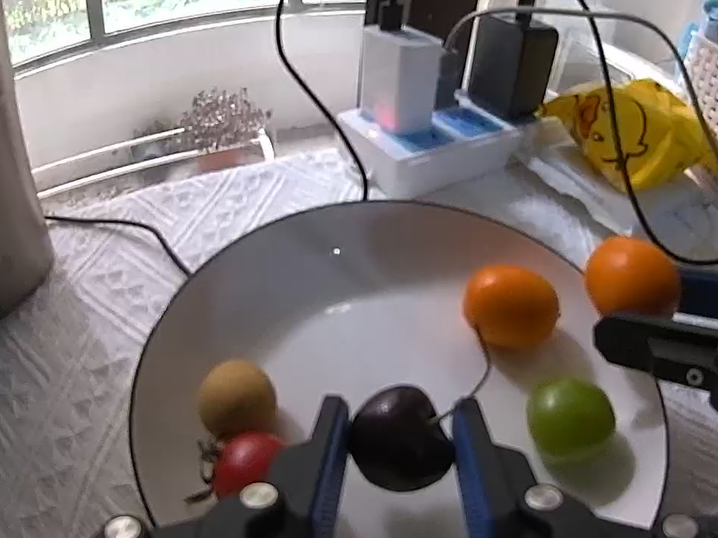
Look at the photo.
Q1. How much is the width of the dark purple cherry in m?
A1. Something like 0.024 meters.

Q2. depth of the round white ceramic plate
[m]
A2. Somewhere near 0.167 meters.

